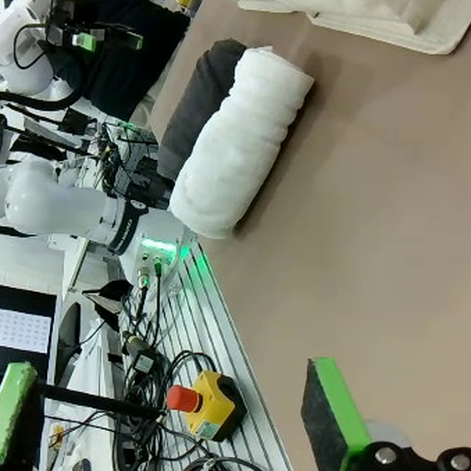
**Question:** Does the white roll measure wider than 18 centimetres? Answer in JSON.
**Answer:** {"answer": false}

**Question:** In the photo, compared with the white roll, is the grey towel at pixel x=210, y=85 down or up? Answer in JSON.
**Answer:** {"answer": "up"}

